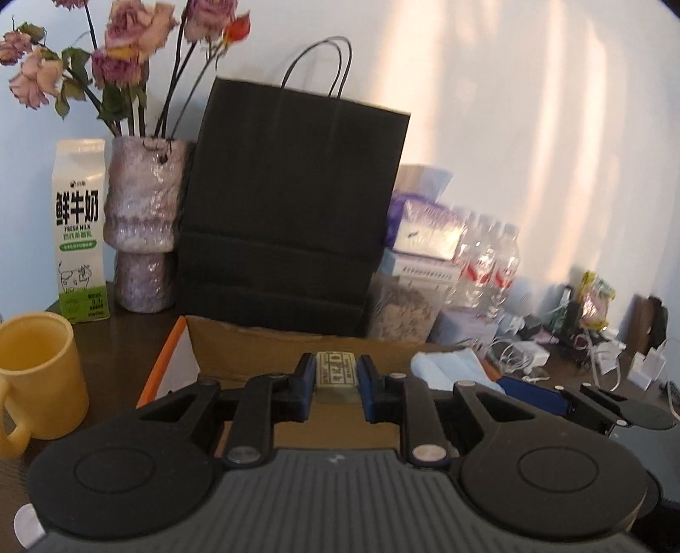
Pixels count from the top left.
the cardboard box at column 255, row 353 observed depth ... 31.5 centimeters
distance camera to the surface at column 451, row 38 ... 41.5 centimeters
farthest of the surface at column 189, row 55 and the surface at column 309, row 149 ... the surface at column 309, row 149
